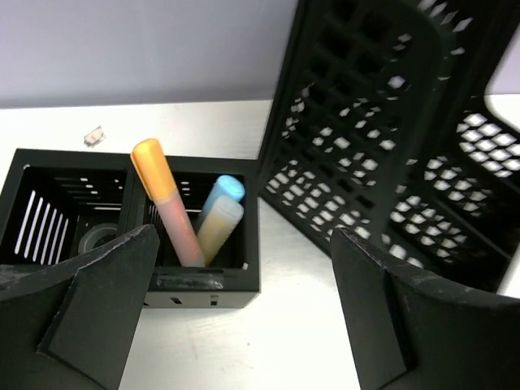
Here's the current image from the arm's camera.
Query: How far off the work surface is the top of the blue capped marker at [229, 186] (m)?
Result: Its top is 0.134 metres up.
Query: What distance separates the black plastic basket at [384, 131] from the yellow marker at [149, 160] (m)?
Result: Straight line: 0.155 metres.
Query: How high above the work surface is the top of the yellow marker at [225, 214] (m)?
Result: It reaches 0.132 metres.
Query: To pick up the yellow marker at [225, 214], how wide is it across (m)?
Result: Probably around 0.023 metres.
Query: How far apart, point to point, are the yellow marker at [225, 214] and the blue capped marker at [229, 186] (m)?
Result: Best guess: 0.022 metres.
